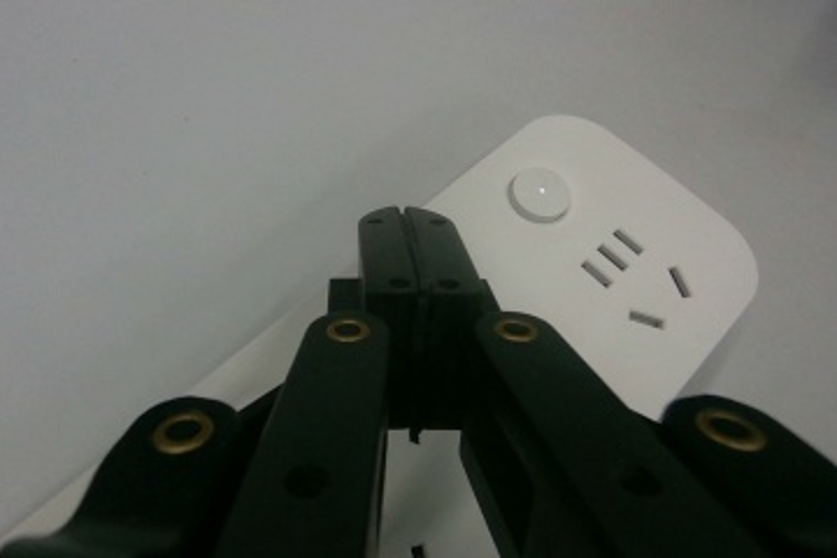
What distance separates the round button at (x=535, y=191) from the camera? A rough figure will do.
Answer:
About 12 centimetres.
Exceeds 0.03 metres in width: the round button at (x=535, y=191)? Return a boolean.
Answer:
false
